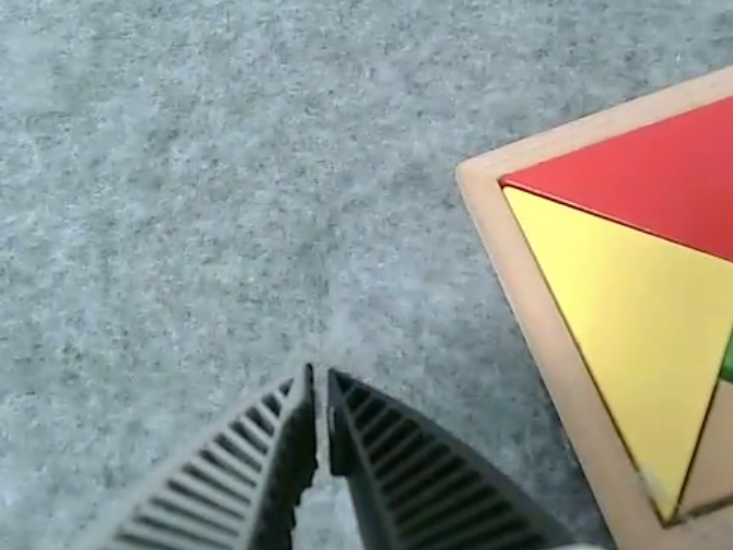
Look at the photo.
**Can you tell if the point at (x=26, y=188) is more than 40 cm away from the camera? Return a boolean.**
false

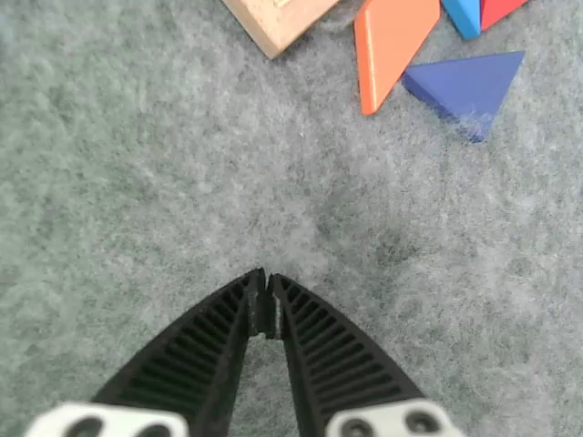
**Can you tell if the orange parallelogram at (x=392, y=41) is more than 6 cm away from the camera? Return a boolean.**
true

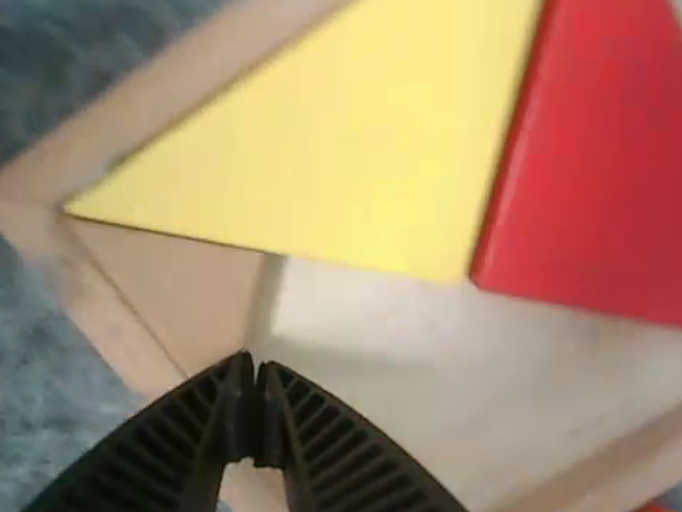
**Can you tell if the red triangle at (x=617, y=169) is more than 30 cm away from the camera? Return a boolean.**
false

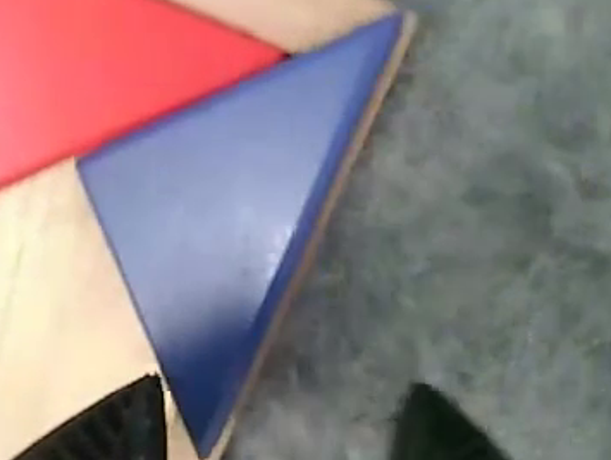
**Can you tell if the blue triangle at (x=229, y=230) is more than 16 cm away from the camera? Return a boolean.**
false

